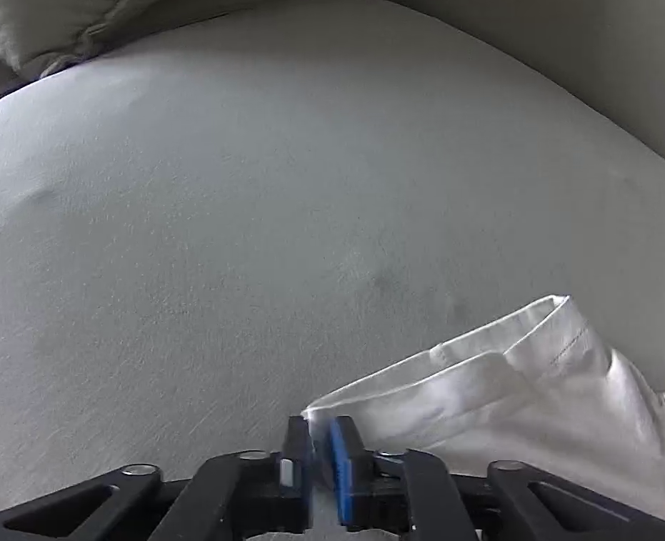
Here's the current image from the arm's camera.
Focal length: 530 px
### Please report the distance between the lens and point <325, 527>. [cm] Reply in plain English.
In camera coordinates, point <325, 527> has a depth of 14.9 cm.

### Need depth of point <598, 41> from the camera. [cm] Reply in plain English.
Point <598, 41> appears at a camera distance of 44.7 cm.

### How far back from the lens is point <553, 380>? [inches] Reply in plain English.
Point <553, 380> appears at a camera distance of 8.2 in.

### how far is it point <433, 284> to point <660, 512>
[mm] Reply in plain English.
The actual distance between point <433, 284> and point <660, 512> is close to 149 mm.

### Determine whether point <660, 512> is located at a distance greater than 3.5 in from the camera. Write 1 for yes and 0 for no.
1

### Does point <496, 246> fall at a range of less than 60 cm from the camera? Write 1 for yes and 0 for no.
1

